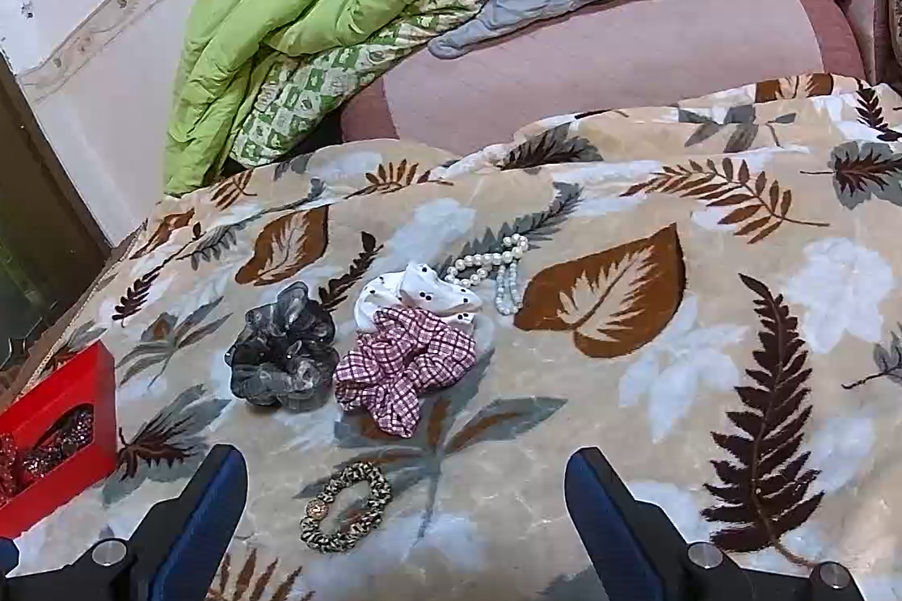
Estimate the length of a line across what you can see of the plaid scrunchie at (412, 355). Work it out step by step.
Physical size ~ 7.9 cm
Opposite edges: (372, 415), (437, 317)
Apparent size = sqrt((437 - 372)**2 + (415 - 317)**2) = 118 px
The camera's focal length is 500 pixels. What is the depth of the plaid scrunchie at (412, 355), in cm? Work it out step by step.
Depth = focal length * physical size / apparent size = 500 * 7.9 / 118 = 33.5 cm
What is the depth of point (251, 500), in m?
0.312
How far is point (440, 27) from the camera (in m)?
0.595
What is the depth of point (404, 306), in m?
0.345
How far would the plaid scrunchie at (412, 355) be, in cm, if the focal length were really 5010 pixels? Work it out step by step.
Depth = focal length * physical size / apparent size = 5010 * 7.9 / 118 = 335.4 cm
